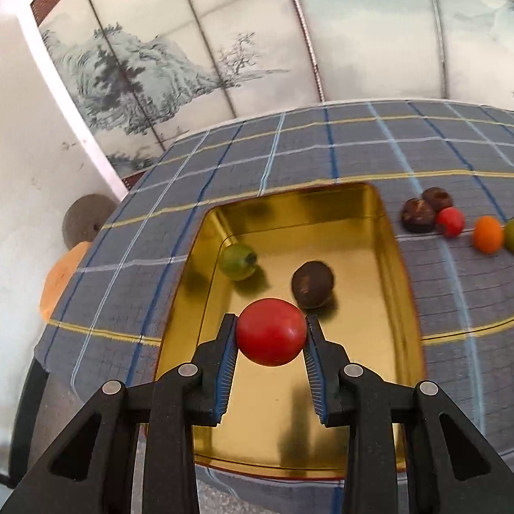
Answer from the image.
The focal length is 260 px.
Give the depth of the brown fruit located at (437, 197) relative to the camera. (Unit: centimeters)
22.4 centimeters.
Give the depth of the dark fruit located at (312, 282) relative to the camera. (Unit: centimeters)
19.6 centimeters.
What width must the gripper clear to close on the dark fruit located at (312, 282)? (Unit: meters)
My estimate is 0.036 meters.
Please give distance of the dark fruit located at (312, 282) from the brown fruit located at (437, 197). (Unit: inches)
6.7 inches
